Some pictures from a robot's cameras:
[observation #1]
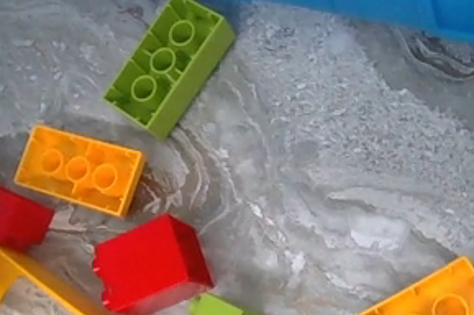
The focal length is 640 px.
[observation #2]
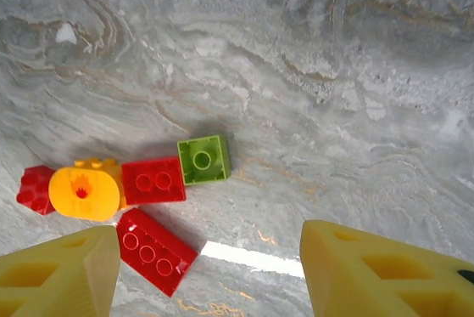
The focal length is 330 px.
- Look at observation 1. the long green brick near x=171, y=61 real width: 4 cm.
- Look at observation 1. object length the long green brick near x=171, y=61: 6 cm.
